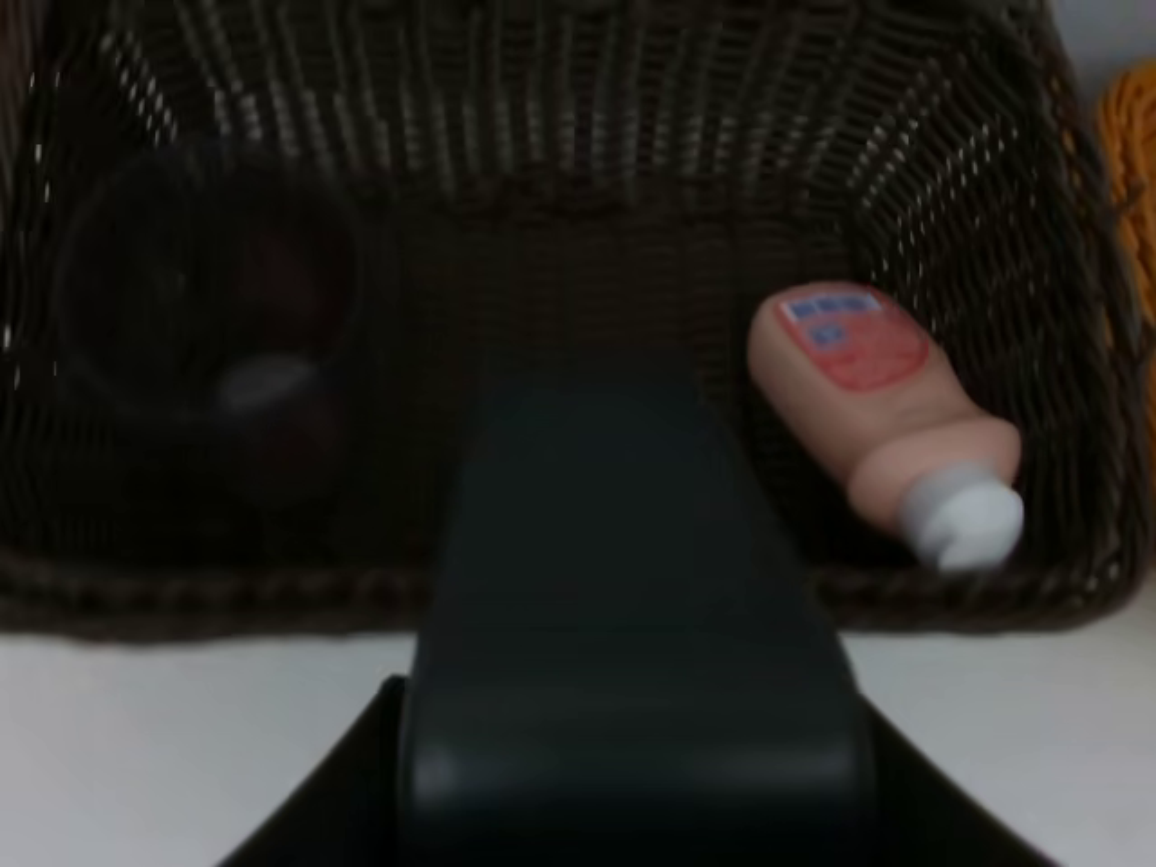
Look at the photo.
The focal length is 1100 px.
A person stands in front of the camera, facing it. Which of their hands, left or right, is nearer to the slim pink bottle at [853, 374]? left
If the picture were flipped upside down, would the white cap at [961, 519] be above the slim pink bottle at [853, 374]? yes
